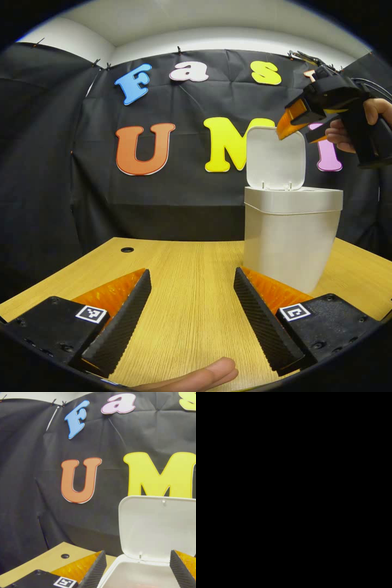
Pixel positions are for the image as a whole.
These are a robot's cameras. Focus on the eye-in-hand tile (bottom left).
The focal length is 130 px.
Operator: What's the z-distance of the point at (41, 541) from the camera? [inches]
Robot: 37.1 inches.
Operator: Of the two, the point at (175, 494) and the raised lid at (162, 525), which one is farther back?
Robot: The point at (175, 494).
Operator: Determine whether the point at (186, 457) is positioned at a distance of less than 30 inches from the camera. Write 1 for yes and 0 for no.
Robot: 1
Operator: How far does the camera sit from the point at (184, 412)? [inches]
Robot: 16.7 inches.
Operator: quick check: the point at (130, 411) or the point at (45, 491) closer to cam?
Robot: The point at (130, 411).
